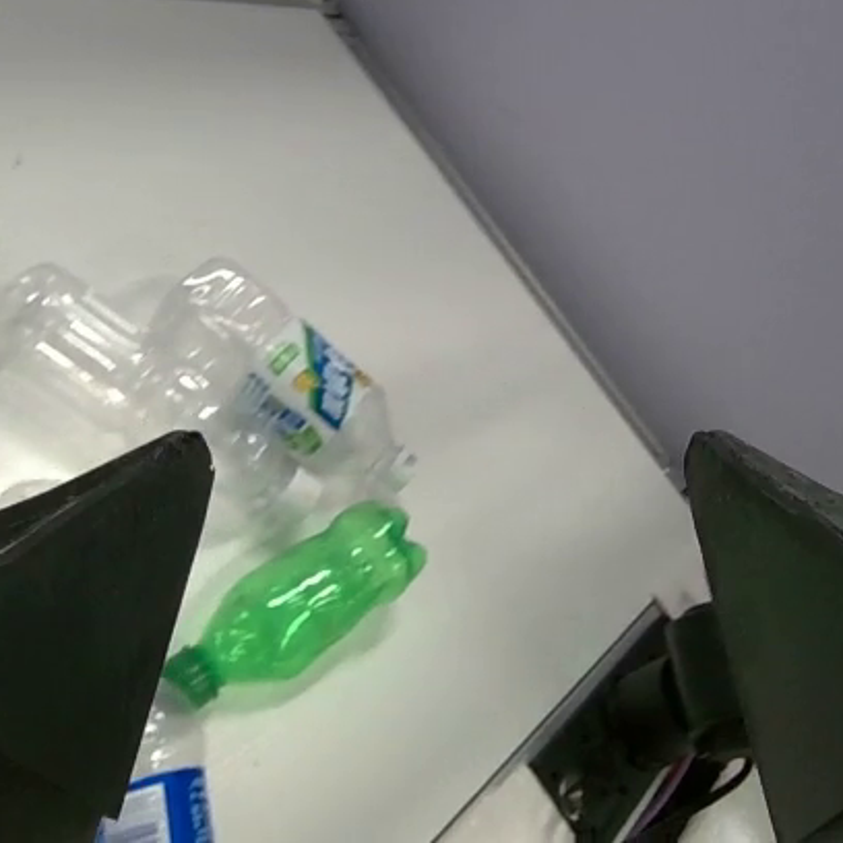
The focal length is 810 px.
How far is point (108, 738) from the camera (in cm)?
11.1
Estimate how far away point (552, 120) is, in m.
0.819
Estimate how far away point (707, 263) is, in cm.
76.1
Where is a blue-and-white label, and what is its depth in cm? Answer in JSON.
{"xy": [166, 810], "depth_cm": 33.9}
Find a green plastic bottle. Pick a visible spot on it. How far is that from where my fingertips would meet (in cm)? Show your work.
Where the fingertips would meet: at (445, 447), depth ≈ 14.9 cm
Green plastic bottle: at (302, 600), depth ≈ 44.8 cm
Ahead = object depth - fingertip depth = 44.8 - 14.9 = 29.9 cm
Right of the fingertips ≈ -9.1 cm
Down from the fingertips ≈ 11.8 cm
Distance = sqrt(ahead^2 + right^2 + down^2) = sqrt(29.9^2 + (-9.1)^2 + 11.8^2) = 33.4 cm
